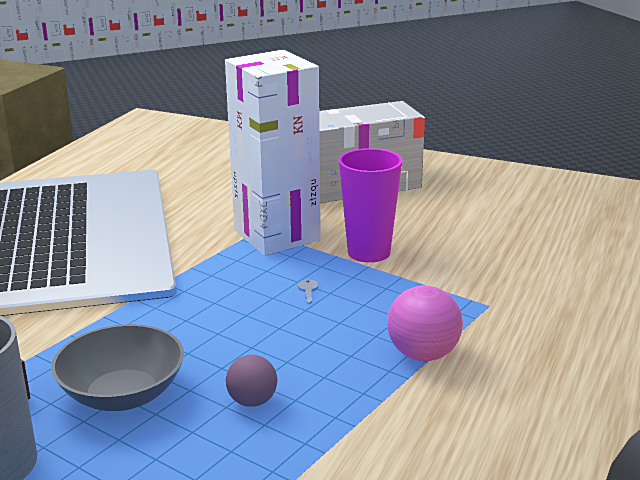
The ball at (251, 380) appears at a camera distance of 77 cm.
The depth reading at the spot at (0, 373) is 67 cm.
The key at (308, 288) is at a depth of 97 cm.
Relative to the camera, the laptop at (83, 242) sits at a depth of 105 cm.
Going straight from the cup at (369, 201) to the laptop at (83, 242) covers 32 cm.
